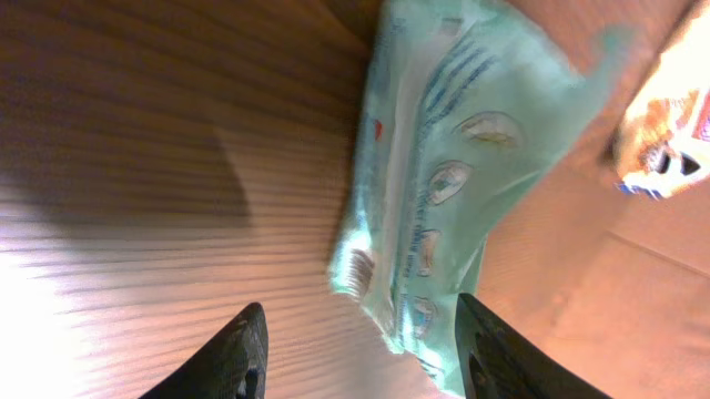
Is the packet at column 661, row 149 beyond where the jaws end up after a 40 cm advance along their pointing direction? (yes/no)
no
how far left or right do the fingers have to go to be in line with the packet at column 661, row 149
258 mm to the right
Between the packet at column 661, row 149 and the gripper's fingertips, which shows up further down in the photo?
the gripper's fingertips
